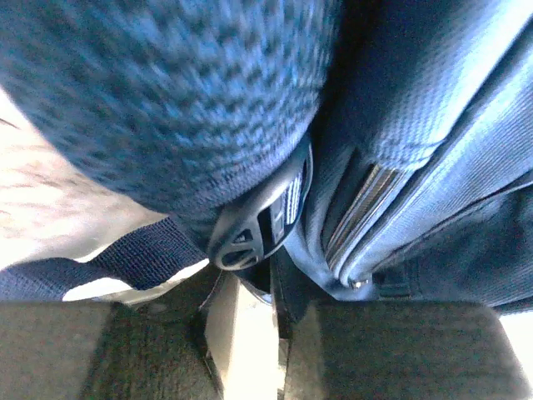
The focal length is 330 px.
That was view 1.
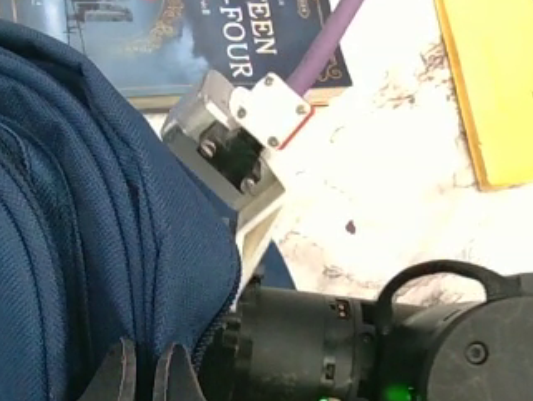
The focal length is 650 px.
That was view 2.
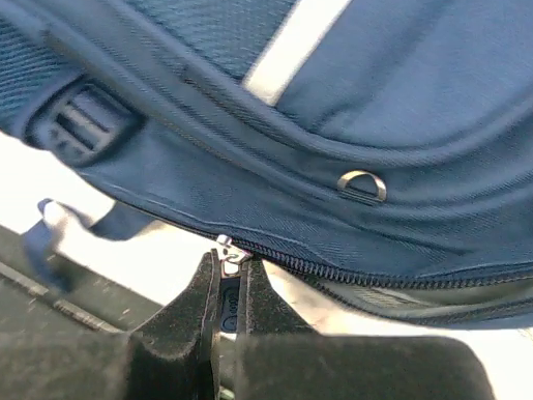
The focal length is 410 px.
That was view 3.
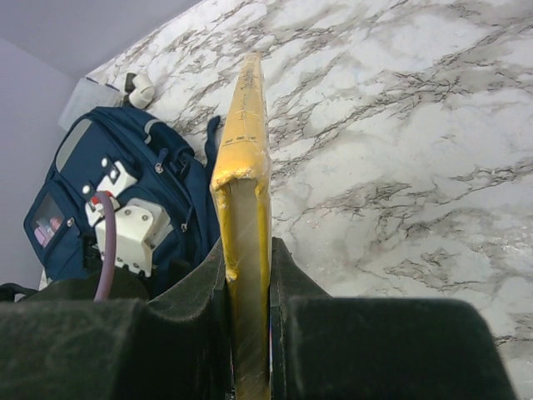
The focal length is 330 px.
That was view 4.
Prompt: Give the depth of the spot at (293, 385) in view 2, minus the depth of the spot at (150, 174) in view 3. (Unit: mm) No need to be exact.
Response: 91

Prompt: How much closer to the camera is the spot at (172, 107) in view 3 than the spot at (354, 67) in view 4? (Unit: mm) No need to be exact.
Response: 332

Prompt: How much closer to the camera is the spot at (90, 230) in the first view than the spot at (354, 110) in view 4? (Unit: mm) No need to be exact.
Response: 322

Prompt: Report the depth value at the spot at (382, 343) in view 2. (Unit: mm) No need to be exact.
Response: 253

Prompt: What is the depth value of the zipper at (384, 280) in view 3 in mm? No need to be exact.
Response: 127

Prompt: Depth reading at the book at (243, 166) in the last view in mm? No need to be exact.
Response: 79

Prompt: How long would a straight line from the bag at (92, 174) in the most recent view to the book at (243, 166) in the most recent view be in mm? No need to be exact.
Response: 548

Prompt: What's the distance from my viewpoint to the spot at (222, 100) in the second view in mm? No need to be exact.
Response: 215

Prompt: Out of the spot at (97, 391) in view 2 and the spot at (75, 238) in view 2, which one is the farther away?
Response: spot at (75, 238) in view 2

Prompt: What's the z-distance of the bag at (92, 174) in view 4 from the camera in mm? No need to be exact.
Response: 542

